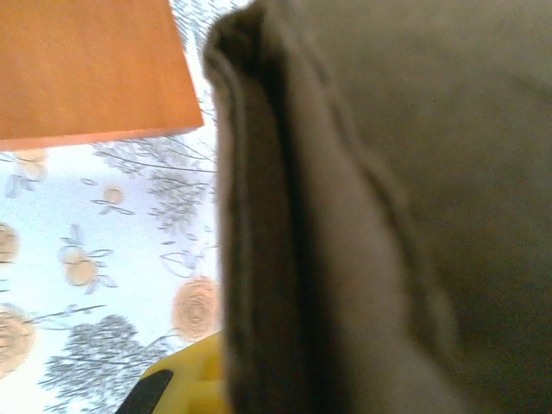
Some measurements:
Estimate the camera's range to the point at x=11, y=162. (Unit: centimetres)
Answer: 14.4 cm
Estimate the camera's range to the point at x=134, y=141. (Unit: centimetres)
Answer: 19.6 cm
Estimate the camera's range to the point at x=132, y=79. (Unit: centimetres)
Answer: 18.0 cm
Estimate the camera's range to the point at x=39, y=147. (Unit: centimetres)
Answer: 15.2 cm
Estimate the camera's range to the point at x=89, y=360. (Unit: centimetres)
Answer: 15.8 cm
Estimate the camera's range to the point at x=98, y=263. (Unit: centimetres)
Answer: 16.8 cm
